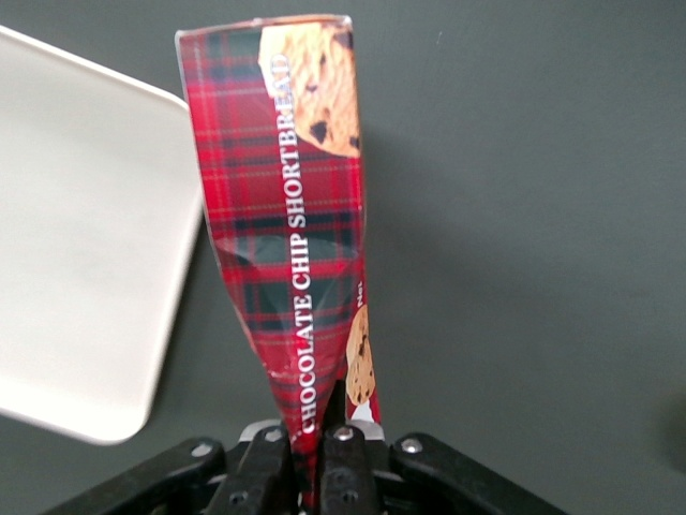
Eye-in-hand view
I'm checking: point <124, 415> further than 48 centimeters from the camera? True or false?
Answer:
False
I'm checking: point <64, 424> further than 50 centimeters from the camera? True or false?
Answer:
False
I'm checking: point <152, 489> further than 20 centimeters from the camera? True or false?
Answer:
False
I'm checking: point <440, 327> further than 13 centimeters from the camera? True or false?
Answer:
True
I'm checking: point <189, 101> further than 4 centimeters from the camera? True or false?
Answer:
True
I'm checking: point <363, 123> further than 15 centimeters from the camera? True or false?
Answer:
True
